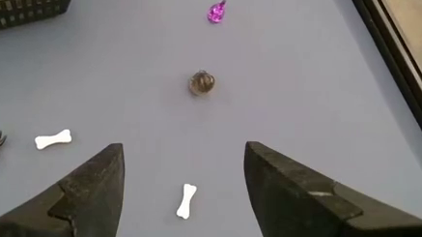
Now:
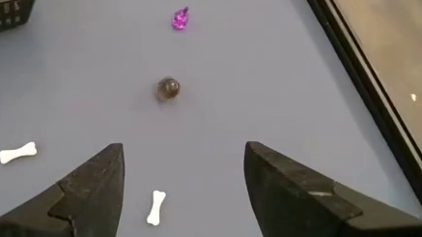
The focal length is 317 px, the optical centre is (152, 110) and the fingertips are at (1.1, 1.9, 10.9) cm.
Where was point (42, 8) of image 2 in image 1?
out of view
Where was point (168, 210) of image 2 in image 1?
[199, 204]
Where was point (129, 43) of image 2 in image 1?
[164, 35]
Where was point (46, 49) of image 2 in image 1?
[84, 39]
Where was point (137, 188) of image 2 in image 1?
[170, 180]
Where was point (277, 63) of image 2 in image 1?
[315, 60]
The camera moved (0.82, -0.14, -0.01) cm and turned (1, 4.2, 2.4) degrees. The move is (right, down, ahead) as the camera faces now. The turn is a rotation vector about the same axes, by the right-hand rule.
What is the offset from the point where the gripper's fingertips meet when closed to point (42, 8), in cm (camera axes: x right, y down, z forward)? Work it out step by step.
In image 1: out of view, so can't triangulate
Depth by eye ≈ 27.1 cm
Right of the camera = (x − centre x) × depth / focal length = (42 − 152) × 27.1 / 317 = -9.4 cm
Down from the camera = (y − centre y) × depth / focal length = (8 − 110) × 27.1 / 317 = -8.7 cm
Offset = (right, down, depth) − fingertips = (-9.4, -8.7, 27.1) − (1.1, 1.9, 10.9) = (-10.5, -10.6, 16.2) cm
Is that point where the fingertips would close? no
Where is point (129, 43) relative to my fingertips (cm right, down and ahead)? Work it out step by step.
In image 1: (164, 35)
Lens distortion: small, but the shift is too small to rely on once the turn is undone
Depth by eye ≈ 28.4 cm
Right of the camera = (x − centre x) × depth / focal length = (129 − 152) × 28.4 / 317 = -2.1 cm
Down from the camera = (y − centre y) × depth / focal length = (43 − 110) × 28.4 / 317 = -6.0 cm
Offset = (right, down, depth) − fingertips = (-2.1, -6.0, 28.4) − (1.1, 1.9, 10.9) = (-3.2, -7.9, 17.5) cm
Is that point where the fingertips would close? no
